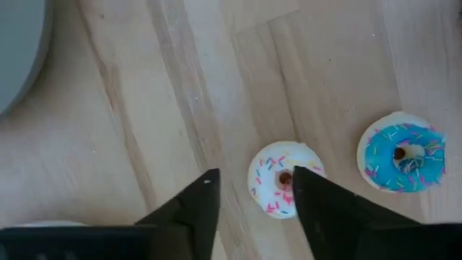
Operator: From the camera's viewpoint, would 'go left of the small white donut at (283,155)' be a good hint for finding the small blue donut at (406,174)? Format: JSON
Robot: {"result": "no"}
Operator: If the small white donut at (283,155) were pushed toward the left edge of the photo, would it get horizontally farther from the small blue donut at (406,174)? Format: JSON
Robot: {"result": "yes"}
